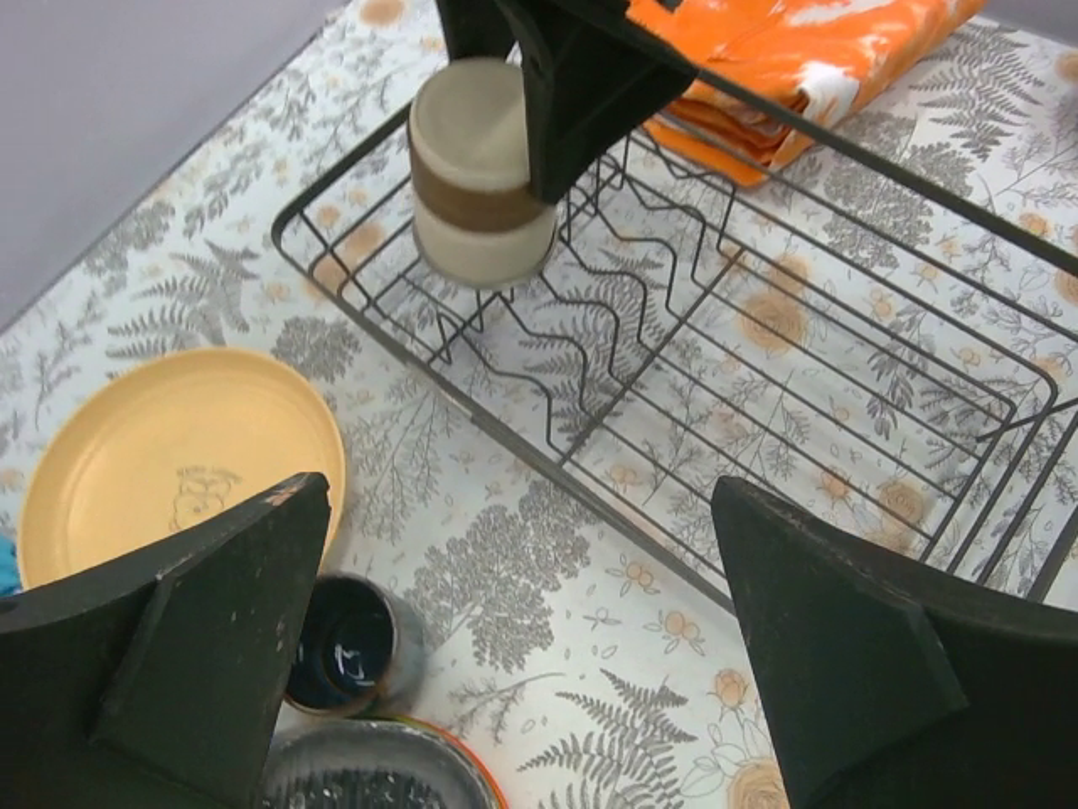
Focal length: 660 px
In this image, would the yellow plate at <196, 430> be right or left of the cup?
left
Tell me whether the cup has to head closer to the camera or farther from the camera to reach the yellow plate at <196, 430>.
farther
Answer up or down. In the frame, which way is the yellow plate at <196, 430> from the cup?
down
